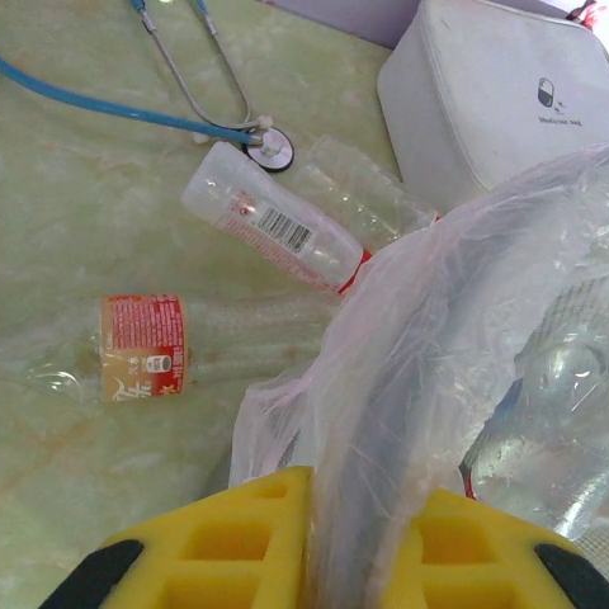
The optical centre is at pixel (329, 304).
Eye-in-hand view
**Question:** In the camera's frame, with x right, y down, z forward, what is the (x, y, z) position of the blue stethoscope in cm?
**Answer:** (-5.3, -13.4, 41.9)

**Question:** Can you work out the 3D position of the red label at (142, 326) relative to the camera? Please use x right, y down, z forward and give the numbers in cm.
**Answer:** (-10.6, 1.3, 28.1)

